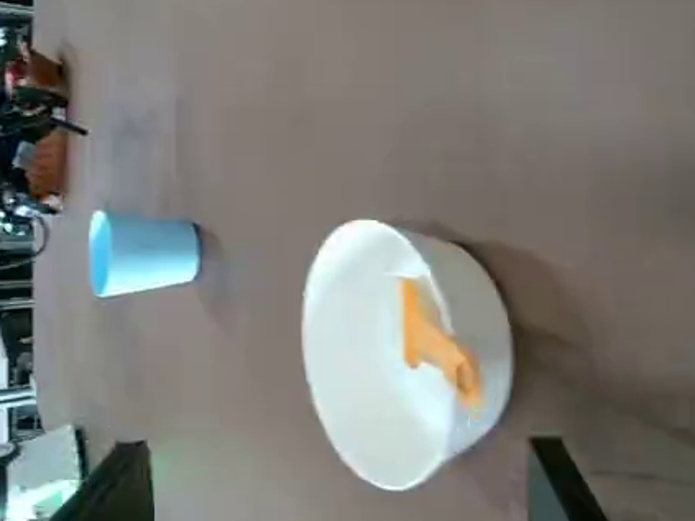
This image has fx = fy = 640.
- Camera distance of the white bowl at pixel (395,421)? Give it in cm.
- approximately 30.9 centimetres
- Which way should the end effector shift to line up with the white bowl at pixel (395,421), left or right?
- right
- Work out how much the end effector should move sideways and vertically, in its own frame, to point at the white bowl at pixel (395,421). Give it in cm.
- 1.5 centimetres right; 6.1 centimetres down
